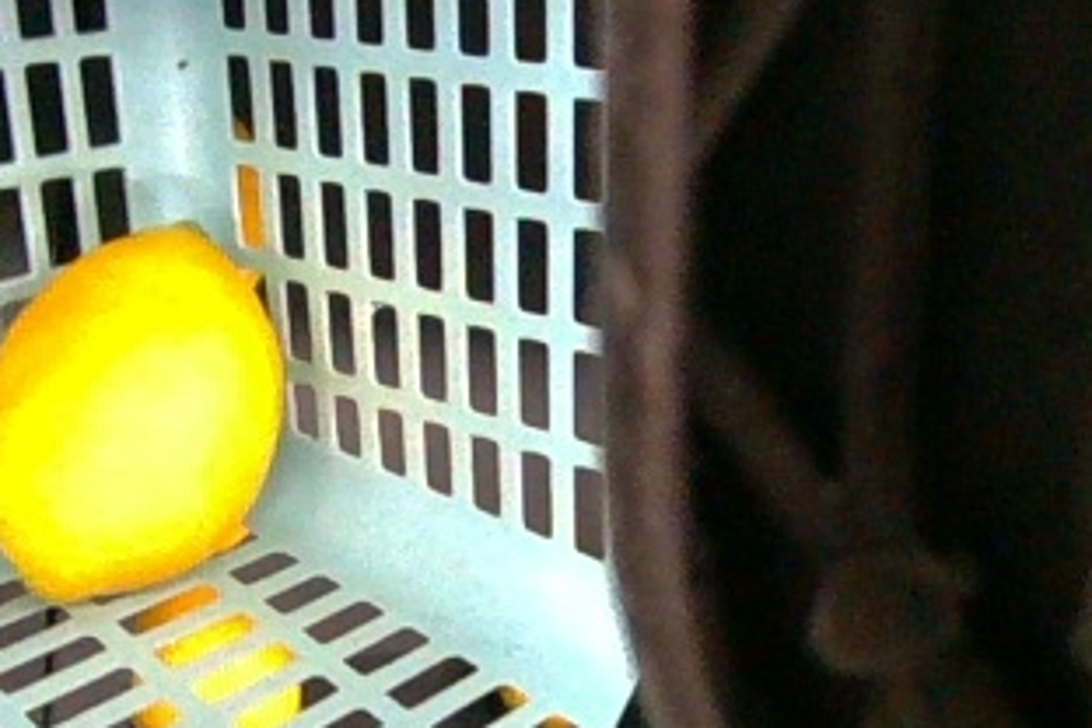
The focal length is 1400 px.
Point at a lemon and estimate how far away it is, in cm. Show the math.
Position in the image: (127, 414)
Endpoints: (73, 264), (177, 576)
Size in the image = √((177 − 73)² + (576 − 264)²) = 329 px
Physical size ≈ 7.0 cm
Distance = focal length × physical size / size in the image = 1400 × 7.0 / 329 = 29.8 cm
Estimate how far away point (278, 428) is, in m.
0.317
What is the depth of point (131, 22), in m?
0.307
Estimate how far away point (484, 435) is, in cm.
29.5
